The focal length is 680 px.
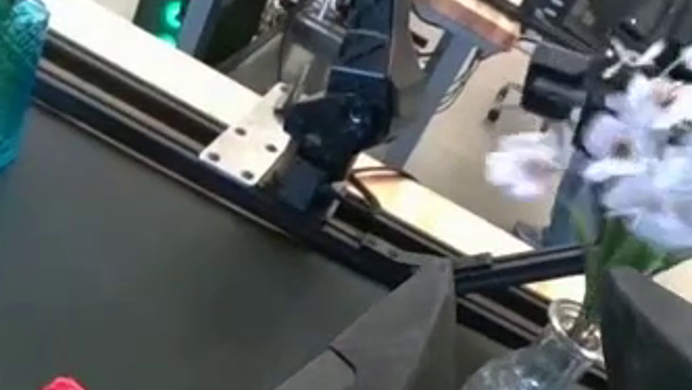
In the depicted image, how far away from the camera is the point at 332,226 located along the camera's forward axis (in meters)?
0.57

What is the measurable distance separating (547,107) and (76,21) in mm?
488

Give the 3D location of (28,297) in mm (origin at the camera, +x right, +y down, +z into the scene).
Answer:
(-180, 59, 430)

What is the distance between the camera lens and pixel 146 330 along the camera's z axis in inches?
17.33

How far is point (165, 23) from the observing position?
207.4cm

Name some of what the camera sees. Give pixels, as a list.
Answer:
- white spray (674,159)

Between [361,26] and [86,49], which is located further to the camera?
[86,49]

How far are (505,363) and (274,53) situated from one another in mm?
2027

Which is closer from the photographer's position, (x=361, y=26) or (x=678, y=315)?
(x=678, y=315)

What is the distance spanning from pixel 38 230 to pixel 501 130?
9.304ft

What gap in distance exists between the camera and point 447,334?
8.8cm

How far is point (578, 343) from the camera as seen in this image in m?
0.39

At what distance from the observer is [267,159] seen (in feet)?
1.97

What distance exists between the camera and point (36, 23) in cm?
45.7

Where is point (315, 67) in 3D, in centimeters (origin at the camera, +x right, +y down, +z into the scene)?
(-9.8, -45.8, 248.7)

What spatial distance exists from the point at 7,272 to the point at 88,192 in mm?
92

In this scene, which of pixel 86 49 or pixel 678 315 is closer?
pixel 678 315

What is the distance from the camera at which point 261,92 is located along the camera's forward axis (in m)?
2.05
